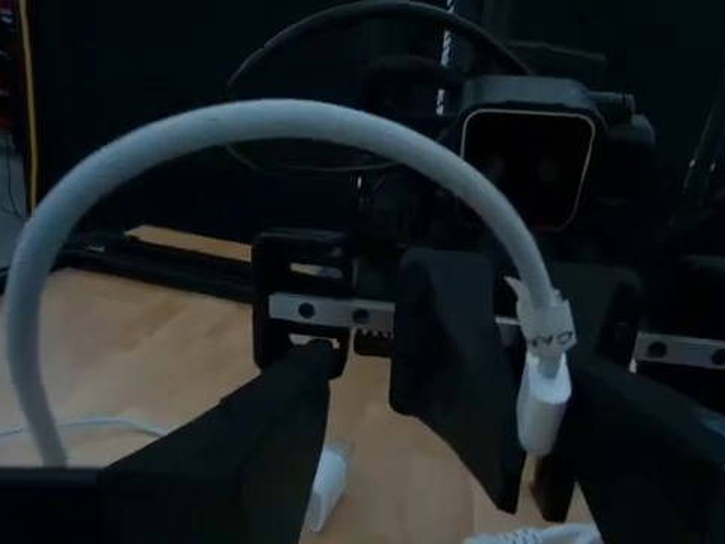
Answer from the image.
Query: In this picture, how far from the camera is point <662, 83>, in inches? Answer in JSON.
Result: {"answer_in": 34.3}
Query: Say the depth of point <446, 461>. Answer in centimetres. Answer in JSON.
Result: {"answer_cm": 35.5}
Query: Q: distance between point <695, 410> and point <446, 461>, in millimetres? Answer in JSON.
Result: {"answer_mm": 310}
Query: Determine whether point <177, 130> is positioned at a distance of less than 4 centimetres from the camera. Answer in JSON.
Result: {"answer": false}
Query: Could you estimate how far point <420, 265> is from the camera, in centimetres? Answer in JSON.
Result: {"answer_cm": 15.7}
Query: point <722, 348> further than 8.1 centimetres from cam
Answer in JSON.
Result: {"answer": true}
